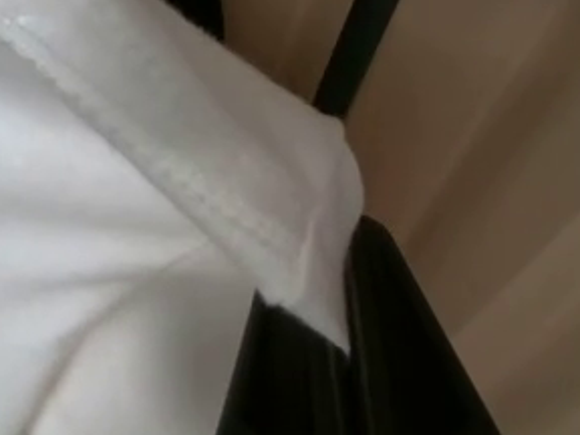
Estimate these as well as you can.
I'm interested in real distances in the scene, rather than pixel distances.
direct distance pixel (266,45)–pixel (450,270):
31.2 cm
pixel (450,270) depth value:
71.8 cm
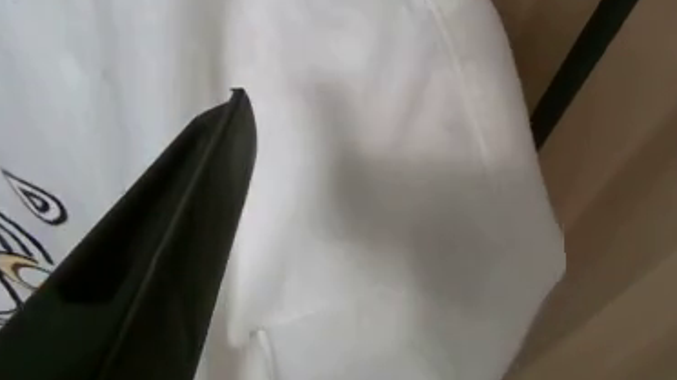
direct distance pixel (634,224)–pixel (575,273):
15.1 cm
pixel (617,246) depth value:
75.5 cm
